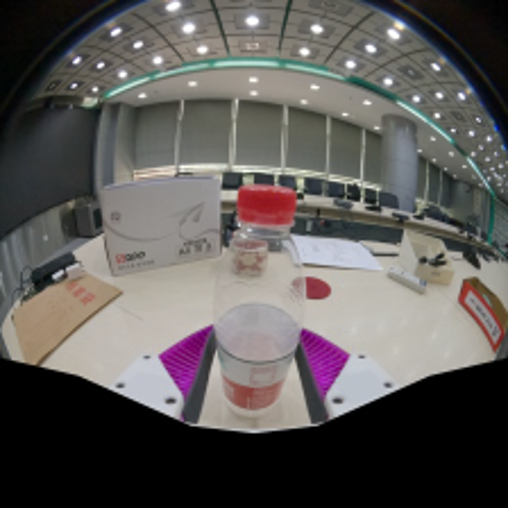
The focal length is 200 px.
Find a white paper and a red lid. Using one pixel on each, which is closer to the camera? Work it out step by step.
White paper: pixel (311, 250), depth ≈ 60.7 cm
Red lid: pixel (268, 205), depth ≈ 8.9 cm
Depths: 8.9 < 60.7
Answer: red lid
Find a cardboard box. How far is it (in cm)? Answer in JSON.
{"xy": [150, 225], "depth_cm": 41.4}
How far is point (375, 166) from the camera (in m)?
5.119
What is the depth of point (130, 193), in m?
0.361
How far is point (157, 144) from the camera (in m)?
4.006
